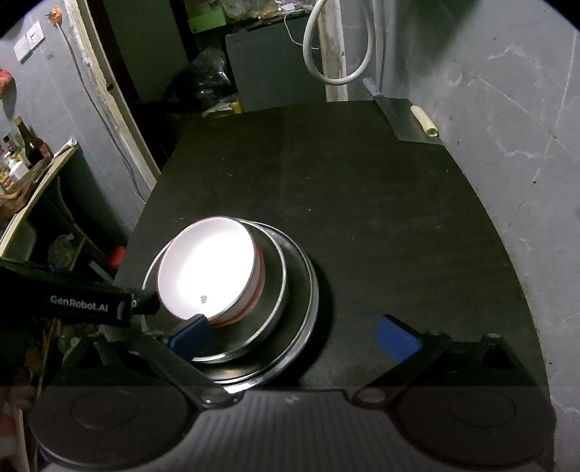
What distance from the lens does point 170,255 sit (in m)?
0.182

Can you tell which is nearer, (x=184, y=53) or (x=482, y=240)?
(x=482, y=240)

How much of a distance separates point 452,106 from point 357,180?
0.673ft

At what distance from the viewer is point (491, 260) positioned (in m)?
0.237

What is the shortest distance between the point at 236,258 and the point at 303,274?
2.61 inches

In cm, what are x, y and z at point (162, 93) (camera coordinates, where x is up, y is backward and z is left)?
(98.1, -138.9, 82.4)

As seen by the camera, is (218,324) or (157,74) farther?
(157,74)

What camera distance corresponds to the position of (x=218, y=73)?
53.16 inches

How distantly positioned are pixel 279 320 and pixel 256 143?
1.091ft

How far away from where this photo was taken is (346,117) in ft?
1.467

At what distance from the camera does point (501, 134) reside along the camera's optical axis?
0.720 feet

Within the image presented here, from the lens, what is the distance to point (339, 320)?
231 mm

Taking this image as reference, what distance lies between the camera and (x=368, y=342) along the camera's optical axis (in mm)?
214

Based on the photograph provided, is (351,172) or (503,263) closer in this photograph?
(503,263)

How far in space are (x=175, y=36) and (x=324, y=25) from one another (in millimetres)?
1387

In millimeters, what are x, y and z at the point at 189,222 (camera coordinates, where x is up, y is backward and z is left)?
(29, -338, 133)

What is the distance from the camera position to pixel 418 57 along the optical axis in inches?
14.45

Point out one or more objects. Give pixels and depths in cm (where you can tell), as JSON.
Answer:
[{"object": "white bowl", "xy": [208, 270], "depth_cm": 18.2}, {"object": "steel bowl", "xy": [273, 279], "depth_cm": 19.6}, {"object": "steel plate", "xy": [308, 308], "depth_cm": 20.6}, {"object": "cleaver", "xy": [409, 116], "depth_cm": 42.5}, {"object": "grey wall", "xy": [514, 119]}]
